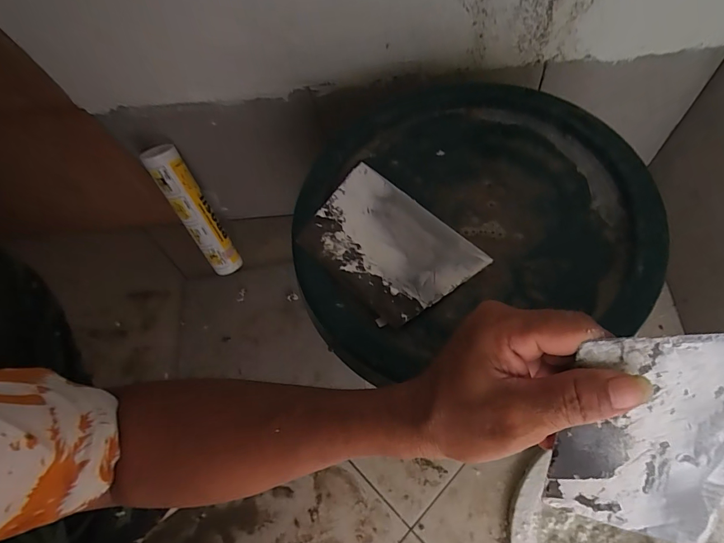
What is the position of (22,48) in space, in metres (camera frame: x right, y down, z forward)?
(-0.384, -0.254, 0.497)

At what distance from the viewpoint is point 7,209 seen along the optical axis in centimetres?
69.5

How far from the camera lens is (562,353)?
18.0 cm

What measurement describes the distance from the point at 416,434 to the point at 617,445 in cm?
10.7

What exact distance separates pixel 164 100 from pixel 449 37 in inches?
14.76

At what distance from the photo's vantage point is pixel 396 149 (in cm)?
37.9

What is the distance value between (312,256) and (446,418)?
0.175 m

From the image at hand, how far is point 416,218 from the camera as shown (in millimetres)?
329

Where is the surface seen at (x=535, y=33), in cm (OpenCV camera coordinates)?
(20.3, -27.7, 44.4)

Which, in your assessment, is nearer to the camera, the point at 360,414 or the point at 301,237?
the point at 360,414

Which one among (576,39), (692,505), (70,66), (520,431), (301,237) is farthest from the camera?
(70,66)

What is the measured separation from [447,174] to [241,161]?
0.408 meters

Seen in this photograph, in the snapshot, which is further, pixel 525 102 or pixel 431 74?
pixel 431 74

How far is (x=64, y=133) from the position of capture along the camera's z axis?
609 mm

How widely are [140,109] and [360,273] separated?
0.445 metres

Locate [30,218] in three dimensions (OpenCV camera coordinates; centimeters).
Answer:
(-55.2, -8.8, 71.9)

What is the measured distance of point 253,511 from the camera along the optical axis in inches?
21.76

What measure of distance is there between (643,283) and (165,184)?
613 mm

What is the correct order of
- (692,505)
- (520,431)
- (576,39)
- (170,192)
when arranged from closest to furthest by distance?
(520,431), (692,505), (576,39), (170,192)

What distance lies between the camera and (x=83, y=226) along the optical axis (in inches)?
29.53

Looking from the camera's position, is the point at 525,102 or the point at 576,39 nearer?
the point at 525,102

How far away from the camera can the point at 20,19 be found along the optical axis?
469mm

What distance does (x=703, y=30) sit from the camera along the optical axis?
43.6cm
